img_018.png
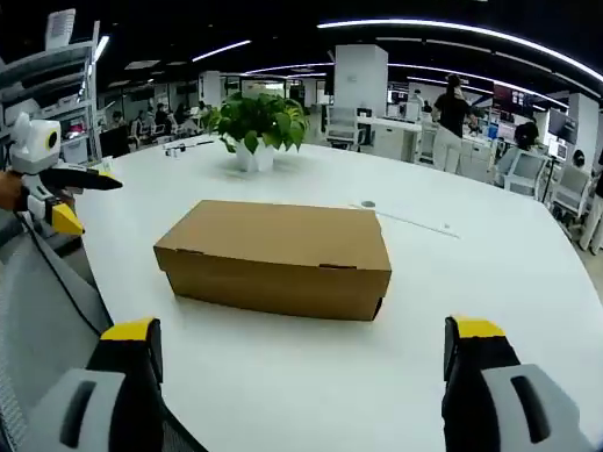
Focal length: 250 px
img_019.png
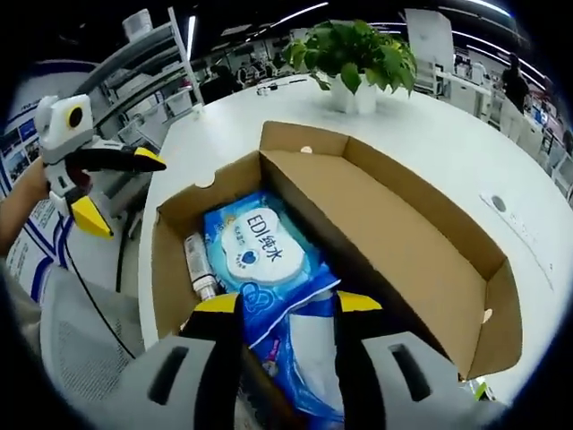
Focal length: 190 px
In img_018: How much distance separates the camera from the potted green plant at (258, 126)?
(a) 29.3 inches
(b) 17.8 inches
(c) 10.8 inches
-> (a) 29.3 inches
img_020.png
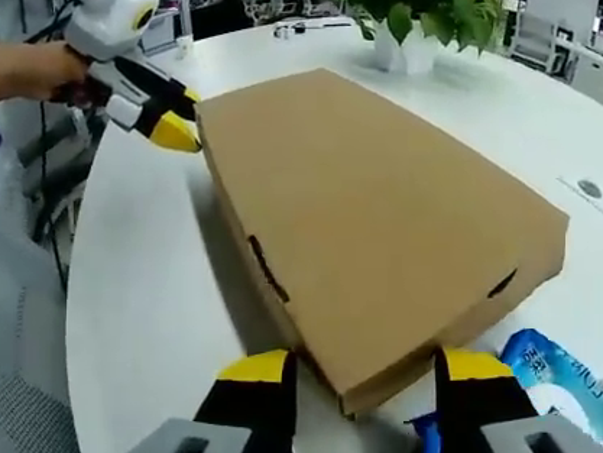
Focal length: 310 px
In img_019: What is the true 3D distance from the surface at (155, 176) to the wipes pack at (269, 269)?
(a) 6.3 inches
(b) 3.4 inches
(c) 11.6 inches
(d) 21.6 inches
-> (d) 21.6 inches
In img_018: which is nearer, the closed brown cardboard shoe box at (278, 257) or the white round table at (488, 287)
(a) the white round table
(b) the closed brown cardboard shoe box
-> (b) the closed brown cardboard shoe box
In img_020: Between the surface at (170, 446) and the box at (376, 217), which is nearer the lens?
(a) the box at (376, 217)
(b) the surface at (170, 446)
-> (b) the surface at (170, 446)
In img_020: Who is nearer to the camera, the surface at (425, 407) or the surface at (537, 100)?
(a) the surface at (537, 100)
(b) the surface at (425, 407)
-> (b) the surface at (425, 407)
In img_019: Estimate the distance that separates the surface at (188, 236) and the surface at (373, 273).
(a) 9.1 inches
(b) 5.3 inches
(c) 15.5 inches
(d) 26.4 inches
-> (a) 9.1 inches
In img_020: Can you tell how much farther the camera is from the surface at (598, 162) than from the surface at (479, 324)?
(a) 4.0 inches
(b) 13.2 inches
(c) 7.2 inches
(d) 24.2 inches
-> (c) 7.2 inches
